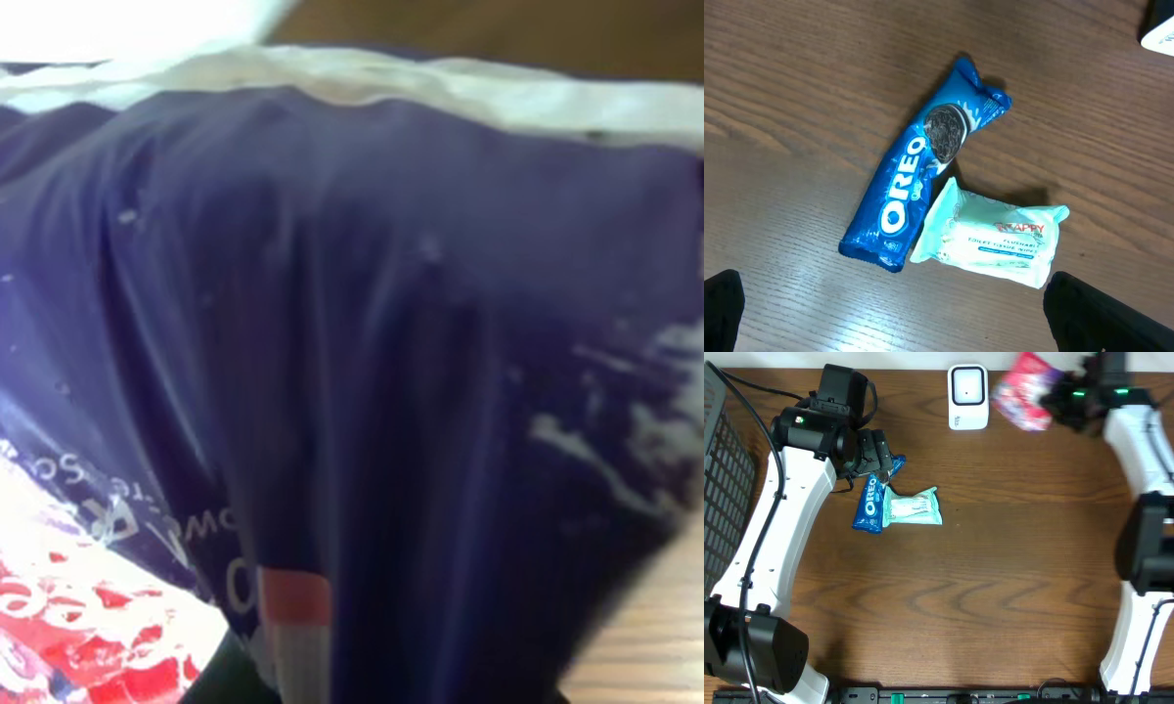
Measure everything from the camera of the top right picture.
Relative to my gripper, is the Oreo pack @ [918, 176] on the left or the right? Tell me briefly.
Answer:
From what I can see, right.
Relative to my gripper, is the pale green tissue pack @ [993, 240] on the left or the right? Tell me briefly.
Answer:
From what I can see, right.
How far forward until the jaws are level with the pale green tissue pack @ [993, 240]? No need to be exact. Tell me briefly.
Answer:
Estimated 0.14 m.
